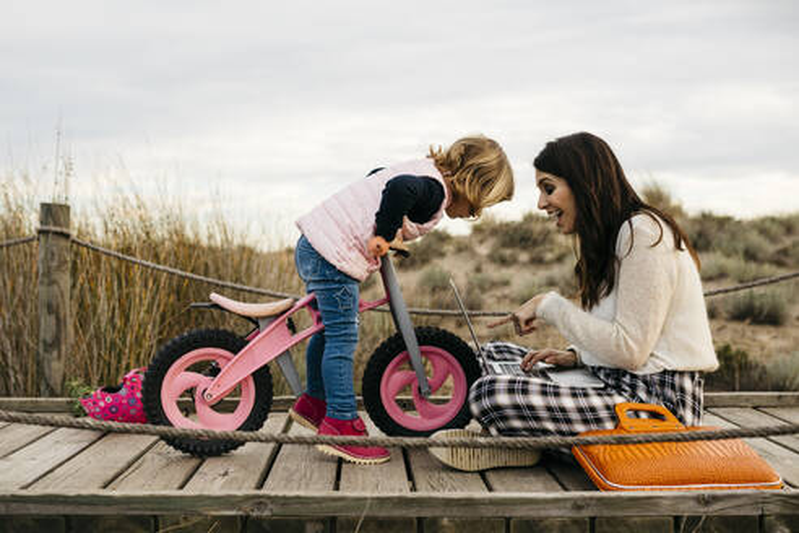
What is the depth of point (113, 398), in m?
3.598
